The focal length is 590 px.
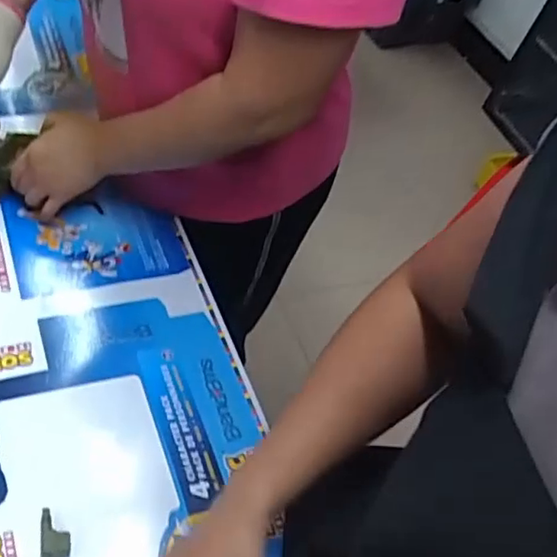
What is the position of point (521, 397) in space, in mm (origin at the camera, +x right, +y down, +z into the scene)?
(86, 46, 238)

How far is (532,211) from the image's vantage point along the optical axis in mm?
256

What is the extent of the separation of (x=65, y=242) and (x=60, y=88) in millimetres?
300

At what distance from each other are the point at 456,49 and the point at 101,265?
7.005 ft

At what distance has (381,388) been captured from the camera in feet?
1.299

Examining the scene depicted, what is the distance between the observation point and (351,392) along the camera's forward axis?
0.397 metres

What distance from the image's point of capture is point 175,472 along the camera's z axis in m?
0.548

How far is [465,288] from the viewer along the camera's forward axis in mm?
403

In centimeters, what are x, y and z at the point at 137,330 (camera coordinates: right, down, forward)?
(-16.0, 5.9, 64.5)

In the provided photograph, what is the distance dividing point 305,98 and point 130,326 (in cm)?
29.8

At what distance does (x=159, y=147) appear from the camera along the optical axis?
1.930 ft

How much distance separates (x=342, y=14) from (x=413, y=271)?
0.642ft

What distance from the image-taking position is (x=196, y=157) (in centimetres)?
59.9

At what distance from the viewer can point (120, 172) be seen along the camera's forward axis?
0.650 m

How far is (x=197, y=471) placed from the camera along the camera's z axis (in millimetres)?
552

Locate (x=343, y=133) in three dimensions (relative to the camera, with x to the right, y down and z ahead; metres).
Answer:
(0.063, -0.158, 0.729)
